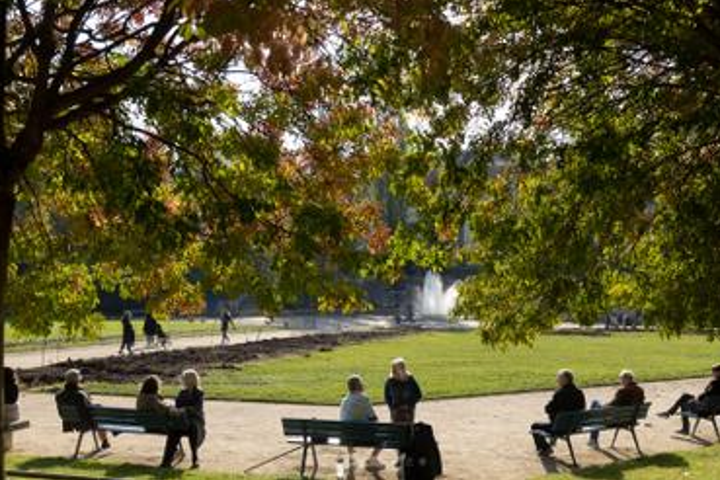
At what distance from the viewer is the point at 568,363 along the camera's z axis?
31230 millimetres

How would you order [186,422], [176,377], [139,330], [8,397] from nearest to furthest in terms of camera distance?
[186,422]
[8,397]
[176,377]
[139,330]

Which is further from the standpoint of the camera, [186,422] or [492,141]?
[186,422]

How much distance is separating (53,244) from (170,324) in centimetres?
4814

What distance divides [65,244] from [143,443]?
14.5 ft

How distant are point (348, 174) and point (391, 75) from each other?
1687 millimetres

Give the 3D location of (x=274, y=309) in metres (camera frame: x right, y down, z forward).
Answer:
(-0.96, 0.78, 11.17)

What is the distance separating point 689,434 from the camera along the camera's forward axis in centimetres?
1689

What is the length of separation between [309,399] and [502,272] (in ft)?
32.6

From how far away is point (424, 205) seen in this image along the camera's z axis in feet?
39.3

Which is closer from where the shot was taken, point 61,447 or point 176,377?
point 61,447

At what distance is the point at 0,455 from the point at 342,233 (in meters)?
4.09

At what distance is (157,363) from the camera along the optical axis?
29782 millimetres

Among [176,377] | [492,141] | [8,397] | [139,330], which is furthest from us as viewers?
[139,330]

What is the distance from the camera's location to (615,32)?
33.4 feet

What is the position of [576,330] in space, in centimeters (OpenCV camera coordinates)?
(1146, 480, 5220)

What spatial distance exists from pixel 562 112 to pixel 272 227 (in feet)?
11.7

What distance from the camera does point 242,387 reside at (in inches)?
949

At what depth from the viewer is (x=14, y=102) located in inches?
490

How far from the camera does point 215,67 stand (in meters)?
10.5

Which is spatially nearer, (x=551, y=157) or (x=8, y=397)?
(x=551, y=157)

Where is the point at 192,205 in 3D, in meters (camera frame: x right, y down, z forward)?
(-2.06, -0.41, 12.35)

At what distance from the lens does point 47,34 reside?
9.91 metres
